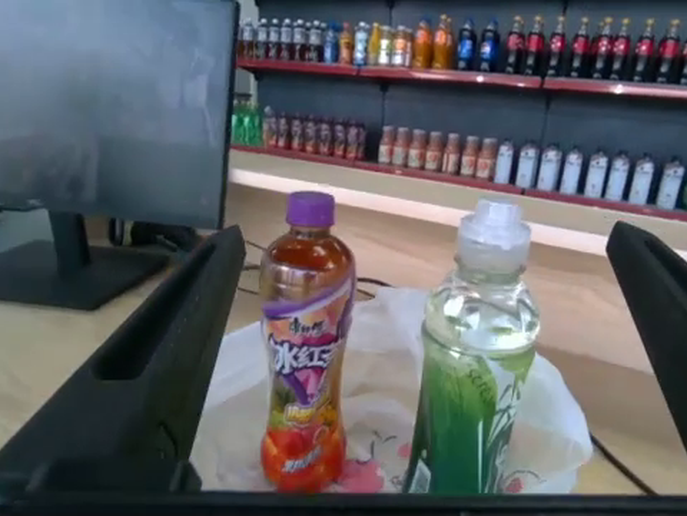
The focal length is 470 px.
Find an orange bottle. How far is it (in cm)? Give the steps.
Location: (307, 263)
Endpoints: (265, 342), (345, 342)
Apparent span = 345 - 265 = 80 px
Actual span ≈ 5.1 cm
Distance = focal length · actual span / apparent span = 470 · 5.1 / 80 = 30.0 cm
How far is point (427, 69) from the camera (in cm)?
181.5
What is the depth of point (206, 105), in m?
0.567
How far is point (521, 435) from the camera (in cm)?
32.0
